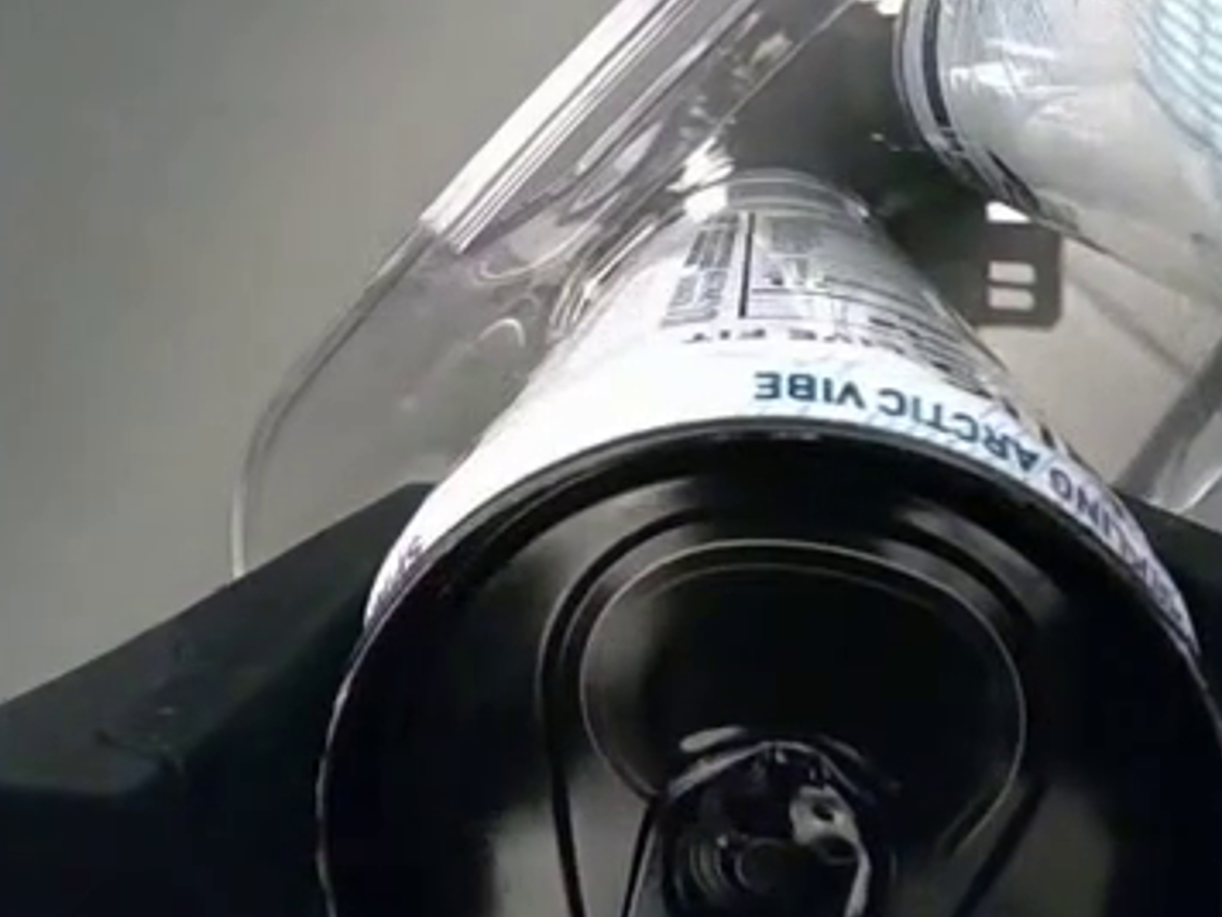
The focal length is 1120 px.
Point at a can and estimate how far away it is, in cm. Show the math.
Position in the image: (777, 692)
Edge pixels: (388, 561), (1153, 557)
Apparent size = sqrt((1153 - 388)^2 + (561 - 557)^2) = 765 px
True size: about 4.8 cm
Distance from the camera = focal length * true size / apparent size = 1120 * 4.8 / 765 = 7.0 cm
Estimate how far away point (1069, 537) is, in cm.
6.6
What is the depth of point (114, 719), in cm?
6.0
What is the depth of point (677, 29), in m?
0.214
